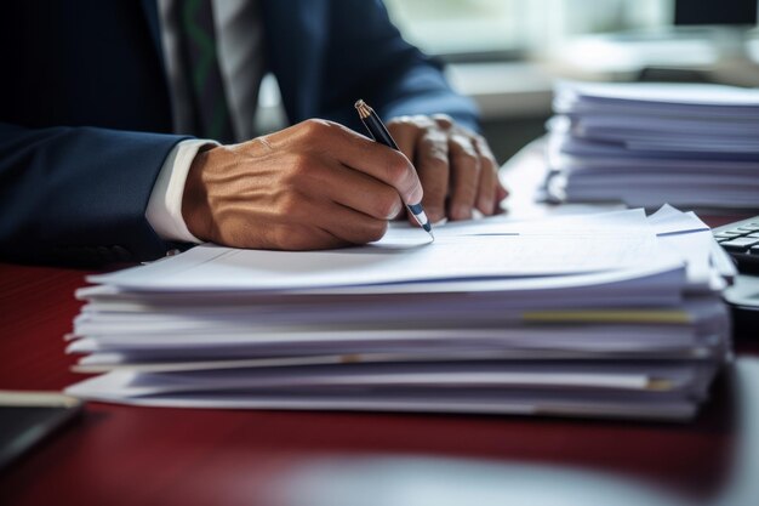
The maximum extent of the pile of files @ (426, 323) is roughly 27.8 cm.
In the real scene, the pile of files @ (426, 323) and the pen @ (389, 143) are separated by 15.9 cm, point to point.
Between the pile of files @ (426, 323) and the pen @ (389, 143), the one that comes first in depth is the pile of files.
